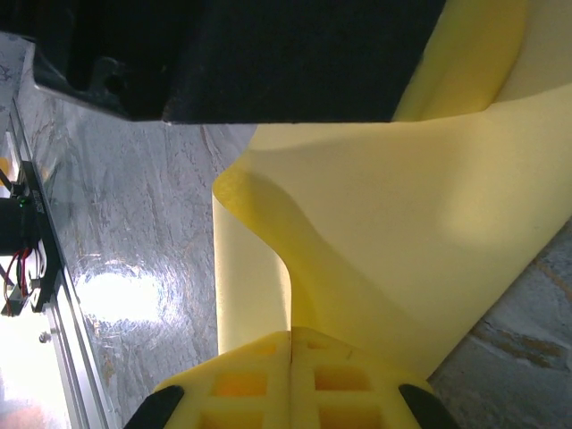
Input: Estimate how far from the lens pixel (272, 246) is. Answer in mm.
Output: 126mm
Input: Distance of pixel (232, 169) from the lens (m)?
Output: 0.143m
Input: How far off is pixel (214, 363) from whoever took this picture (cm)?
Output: 7.3cm
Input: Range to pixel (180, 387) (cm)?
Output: 6.4cm
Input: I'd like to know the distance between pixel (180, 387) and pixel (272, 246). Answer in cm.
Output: 6.7cm
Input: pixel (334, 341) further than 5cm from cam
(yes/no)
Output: Yes
